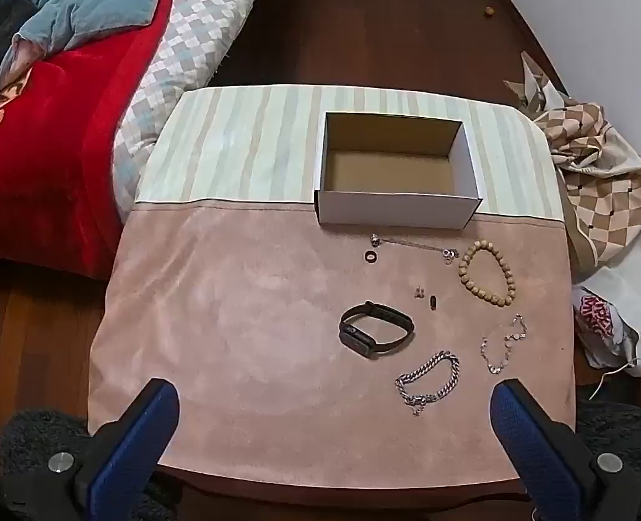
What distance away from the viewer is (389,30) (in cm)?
131.6

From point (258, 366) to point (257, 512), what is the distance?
0.519 meters

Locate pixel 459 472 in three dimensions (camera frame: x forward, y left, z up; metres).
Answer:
(0.326, -0.142, -0.217)

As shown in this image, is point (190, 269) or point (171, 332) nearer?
point (171, 332)

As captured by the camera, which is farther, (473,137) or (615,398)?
(615,398)

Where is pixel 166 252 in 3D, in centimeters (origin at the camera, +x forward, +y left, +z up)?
(43.6, 18.7, 1.0)

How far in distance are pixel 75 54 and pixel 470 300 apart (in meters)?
0.833

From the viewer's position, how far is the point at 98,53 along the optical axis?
55.5 centimetres

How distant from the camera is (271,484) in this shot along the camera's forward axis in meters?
0.329

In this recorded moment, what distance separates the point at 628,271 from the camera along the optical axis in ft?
2.238

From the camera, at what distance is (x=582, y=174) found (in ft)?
2.536

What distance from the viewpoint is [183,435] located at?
0.348m

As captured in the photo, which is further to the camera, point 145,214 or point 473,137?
point 473,137

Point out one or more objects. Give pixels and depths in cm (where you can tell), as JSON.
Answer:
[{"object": "black fitness band", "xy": [375, 329]}, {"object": "wooden bead bracelet", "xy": [488, 273]}, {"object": "open white box", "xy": [395, 170], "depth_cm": 47.7}, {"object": "small dark ring", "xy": [370, 256]}, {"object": "red blanket", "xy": [39, 142], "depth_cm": 46.5}, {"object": "silver curb-link bracelet", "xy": [427, 380]}]

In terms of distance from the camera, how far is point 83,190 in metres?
0.491

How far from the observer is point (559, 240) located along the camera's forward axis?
1.418 ft

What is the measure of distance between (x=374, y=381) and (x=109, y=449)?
1.072 feet

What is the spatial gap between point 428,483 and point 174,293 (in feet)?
1.134
